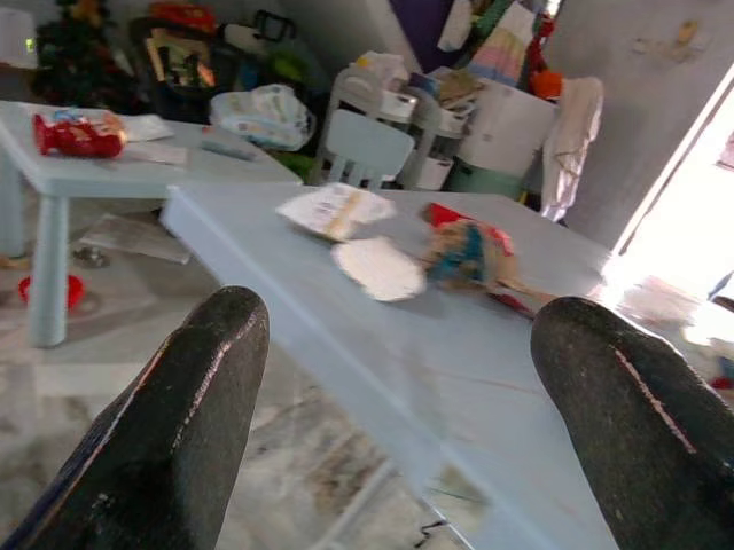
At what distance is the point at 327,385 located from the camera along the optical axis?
312mm

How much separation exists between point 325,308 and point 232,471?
0.904ft

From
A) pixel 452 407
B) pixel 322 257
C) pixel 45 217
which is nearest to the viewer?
pixel 452 407

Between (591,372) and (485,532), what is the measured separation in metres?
0.192

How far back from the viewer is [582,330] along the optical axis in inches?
3.40

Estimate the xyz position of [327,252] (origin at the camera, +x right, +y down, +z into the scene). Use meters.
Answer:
(-0.040, -0.020, 0.439)

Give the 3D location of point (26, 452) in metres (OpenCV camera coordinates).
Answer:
(-0.660, 0.344, 0.898)

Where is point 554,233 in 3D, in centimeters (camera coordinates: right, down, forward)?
(34.3, -7.5, 86.6)

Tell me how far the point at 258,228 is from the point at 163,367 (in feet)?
1.249

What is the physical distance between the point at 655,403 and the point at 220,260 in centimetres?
36.5

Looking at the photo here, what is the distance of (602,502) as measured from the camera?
7.8 cm

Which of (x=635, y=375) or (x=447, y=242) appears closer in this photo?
(x=635, y=375)

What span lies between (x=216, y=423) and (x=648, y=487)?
0.063m

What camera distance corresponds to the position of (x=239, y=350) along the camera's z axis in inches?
3.19

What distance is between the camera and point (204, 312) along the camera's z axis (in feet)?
0.273

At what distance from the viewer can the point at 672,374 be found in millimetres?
68

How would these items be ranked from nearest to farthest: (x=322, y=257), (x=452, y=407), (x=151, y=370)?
(x=151, y=370)
(x=452, y=407)
(x=322, y=257)

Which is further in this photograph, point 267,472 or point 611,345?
point 267,472

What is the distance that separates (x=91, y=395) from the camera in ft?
3.413

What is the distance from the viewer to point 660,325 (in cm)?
59.5

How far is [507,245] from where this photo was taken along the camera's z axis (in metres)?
0.534

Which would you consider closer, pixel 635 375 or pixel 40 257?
pixel 635 375

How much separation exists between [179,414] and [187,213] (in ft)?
1.310
